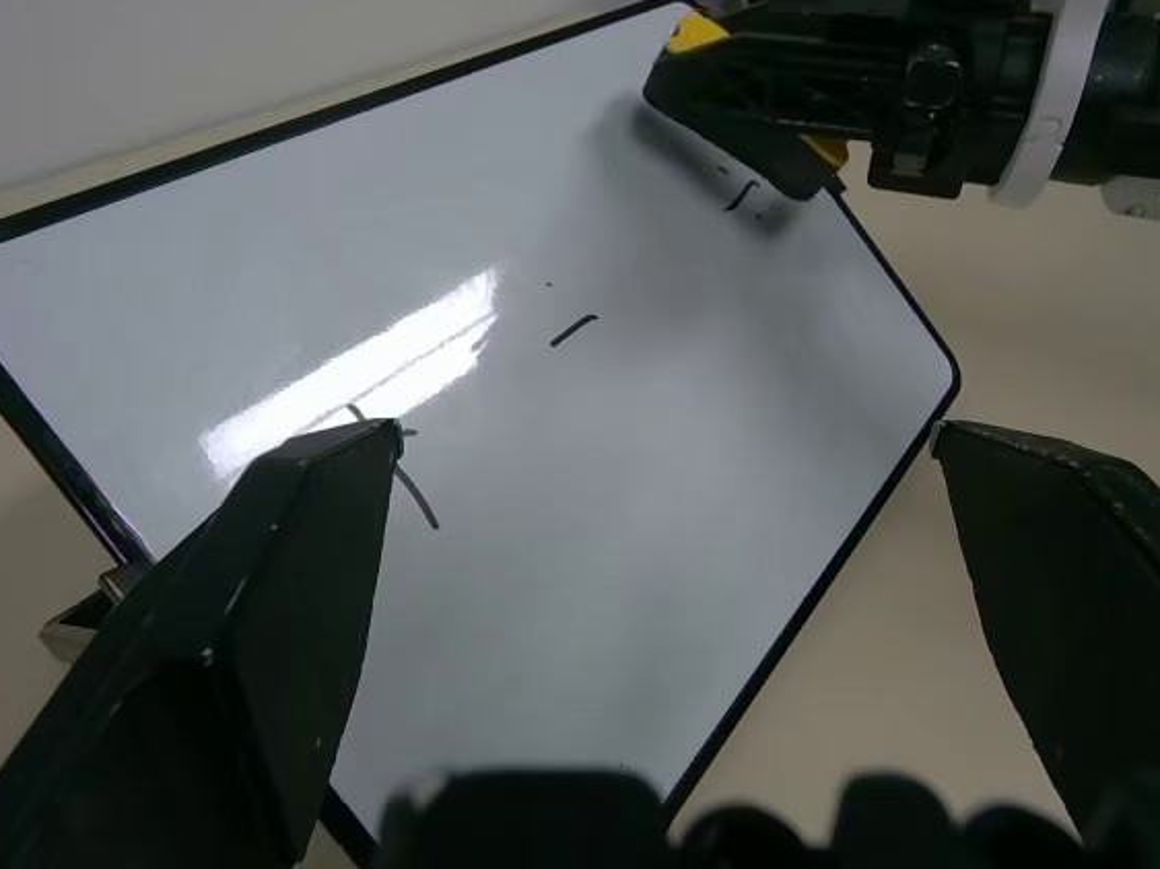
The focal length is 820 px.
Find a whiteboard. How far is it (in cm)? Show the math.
Location: (652, 482)
Edges: (280, 127), (736, 709)
Apparent size = √((736 - 280)² + (709 - 127)²) = 739 px
Real size ≈ 19.5 cm
Distance from the camera = focal length × real size / apparent size = 820 × 19.5 / 739 = 21.6 cm
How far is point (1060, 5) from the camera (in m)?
0.208
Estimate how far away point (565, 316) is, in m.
0.234
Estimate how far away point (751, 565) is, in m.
0.238
